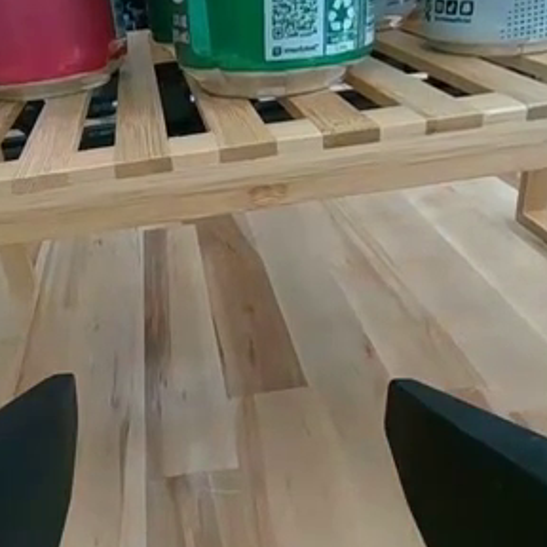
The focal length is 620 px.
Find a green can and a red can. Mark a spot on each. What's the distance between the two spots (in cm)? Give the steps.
Green can: pixel (274, 18), depth ≈ 17.6 cm
Red can: pixel (37, 37), depth ≈ 21.6 cm
Difference across the image ≈ 7.9 cm
Depth difference = 21.6 − 17.6 = 4.0 cm
Straight-line distance = √(difference across the image² + depth difference²) = √(7.9² + 4.0²) = 8.9 cm
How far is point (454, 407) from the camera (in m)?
0.090
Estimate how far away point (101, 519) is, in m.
0.273
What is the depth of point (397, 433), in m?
0.101
